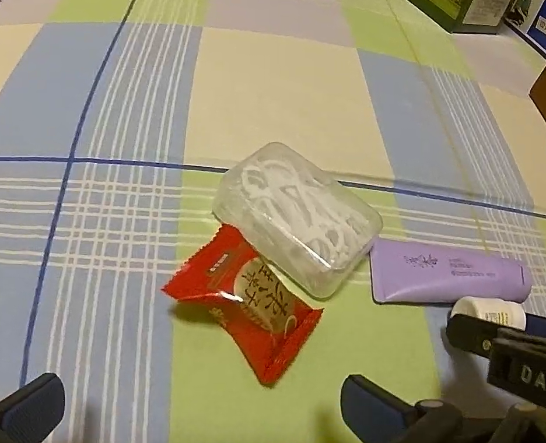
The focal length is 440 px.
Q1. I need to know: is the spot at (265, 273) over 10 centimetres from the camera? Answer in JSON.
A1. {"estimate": true}

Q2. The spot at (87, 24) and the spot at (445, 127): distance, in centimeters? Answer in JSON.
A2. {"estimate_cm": 32.3}

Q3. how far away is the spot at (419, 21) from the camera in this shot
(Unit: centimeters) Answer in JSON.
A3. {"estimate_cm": 47.2}

